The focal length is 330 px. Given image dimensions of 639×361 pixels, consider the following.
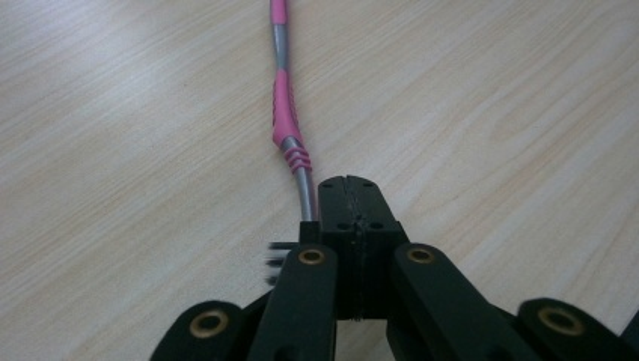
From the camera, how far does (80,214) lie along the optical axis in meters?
0.126

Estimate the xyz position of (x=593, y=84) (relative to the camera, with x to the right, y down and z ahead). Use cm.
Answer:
(11.6, -4.0, 13.6)

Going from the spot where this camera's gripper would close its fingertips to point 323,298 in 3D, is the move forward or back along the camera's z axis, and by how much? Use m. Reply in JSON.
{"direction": "back", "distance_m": 0.055}

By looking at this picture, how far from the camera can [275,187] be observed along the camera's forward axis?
0.411 ft

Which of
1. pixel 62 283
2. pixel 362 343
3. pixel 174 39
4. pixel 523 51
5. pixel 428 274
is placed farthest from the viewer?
pixel 174 39

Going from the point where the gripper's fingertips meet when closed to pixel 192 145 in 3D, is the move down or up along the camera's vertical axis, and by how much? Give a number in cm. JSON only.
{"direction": "up", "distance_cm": 2.1}

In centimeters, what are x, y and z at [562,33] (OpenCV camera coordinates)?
(11.5, -6.9, 15.2)

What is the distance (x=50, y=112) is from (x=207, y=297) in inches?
4.93

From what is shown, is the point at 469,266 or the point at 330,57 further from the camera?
the point at 330,57

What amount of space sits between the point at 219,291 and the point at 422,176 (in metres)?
0.083

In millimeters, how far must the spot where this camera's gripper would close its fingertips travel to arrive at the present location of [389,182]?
20

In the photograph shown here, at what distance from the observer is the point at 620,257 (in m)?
0.103

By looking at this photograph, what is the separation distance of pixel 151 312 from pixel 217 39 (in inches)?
5.25

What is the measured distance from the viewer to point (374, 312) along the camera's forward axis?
7.9 centimetres

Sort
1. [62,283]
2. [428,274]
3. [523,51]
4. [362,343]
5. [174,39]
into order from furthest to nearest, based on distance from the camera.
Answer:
1. [174,39]
2. [523,51]
3. [62,283]
4. [362,343]
5. [428,274]

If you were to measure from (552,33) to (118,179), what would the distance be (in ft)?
0.673

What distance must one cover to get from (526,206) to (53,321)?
6.50 inches

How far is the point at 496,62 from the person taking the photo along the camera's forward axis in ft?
0.481

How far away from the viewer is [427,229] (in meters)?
0.113

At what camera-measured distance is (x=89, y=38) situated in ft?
0.592

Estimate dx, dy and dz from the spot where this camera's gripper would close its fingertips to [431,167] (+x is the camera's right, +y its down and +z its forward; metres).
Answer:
(0.033, -0.011, 0.011)

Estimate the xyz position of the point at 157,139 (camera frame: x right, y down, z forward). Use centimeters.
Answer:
(-7.0, -1.8, 14.1)

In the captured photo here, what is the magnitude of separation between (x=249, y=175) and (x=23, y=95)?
0.131 meters

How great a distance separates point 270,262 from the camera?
0.106m

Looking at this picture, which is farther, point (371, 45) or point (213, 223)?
point (371, 45)

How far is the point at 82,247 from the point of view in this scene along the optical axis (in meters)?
0.119

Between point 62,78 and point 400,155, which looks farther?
point 62,78
